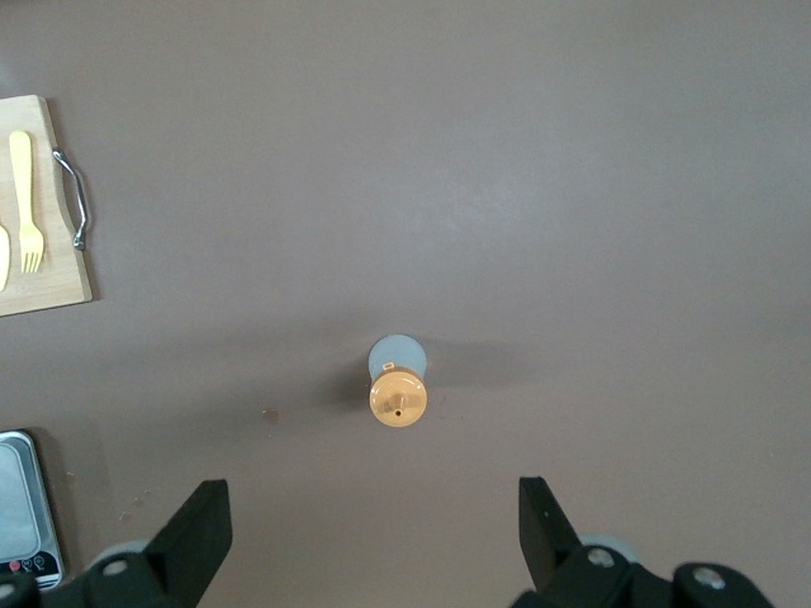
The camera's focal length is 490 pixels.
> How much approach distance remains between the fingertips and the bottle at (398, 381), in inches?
11.1
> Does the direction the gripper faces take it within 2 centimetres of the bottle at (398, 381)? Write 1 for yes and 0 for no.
0
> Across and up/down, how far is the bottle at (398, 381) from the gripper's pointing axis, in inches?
right 0.2 and down 1.7
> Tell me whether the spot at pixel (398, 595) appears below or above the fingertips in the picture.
below
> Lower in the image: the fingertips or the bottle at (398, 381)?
the fingertips
